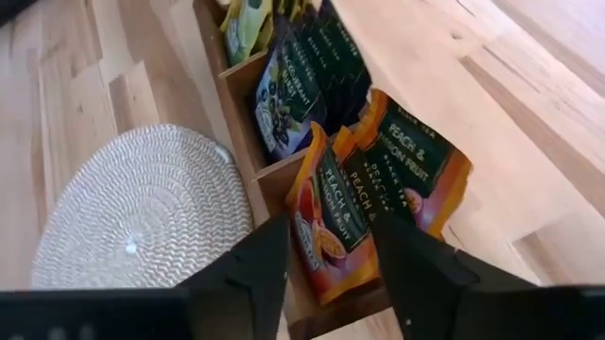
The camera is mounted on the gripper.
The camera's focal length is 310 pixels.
Break down the path from the hand to the wooden tray at (314, 320) into its three gripper-frame parts. In cm, please. Answer: left: 1, down: 4, back: 1
